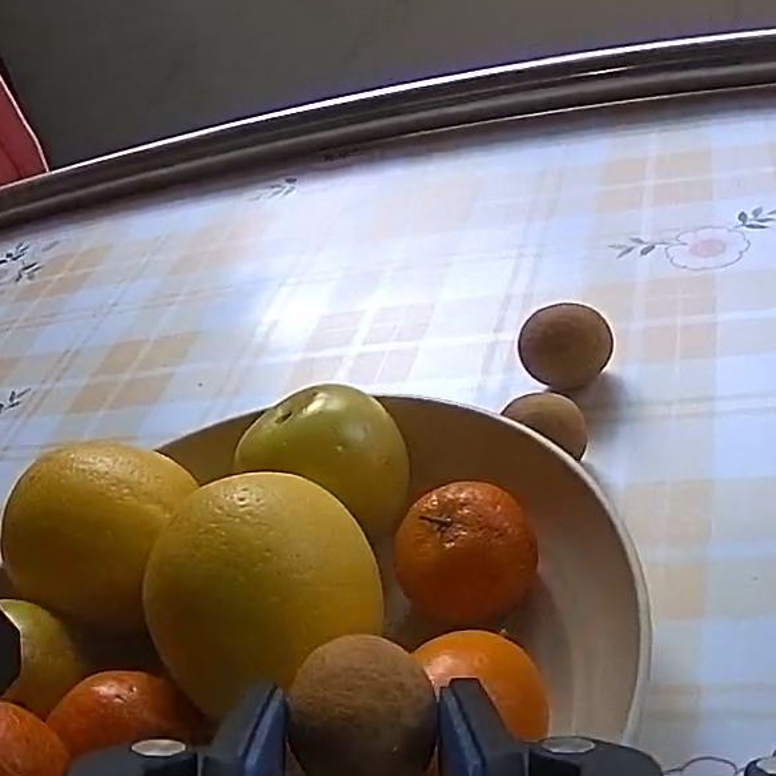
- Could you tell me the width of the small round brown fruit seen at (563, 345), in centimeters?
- About 2.8 cm
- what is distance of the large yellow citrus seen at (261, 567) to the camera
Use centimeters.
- About 20.8 cm
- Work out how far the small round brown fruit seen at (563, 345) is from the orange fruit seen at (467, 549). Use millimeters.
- About 94 mm
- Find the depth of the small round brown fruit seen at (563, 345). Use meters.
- About 0.297 m
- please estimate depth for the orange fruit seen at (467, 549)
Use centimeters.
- About 23.0 cm
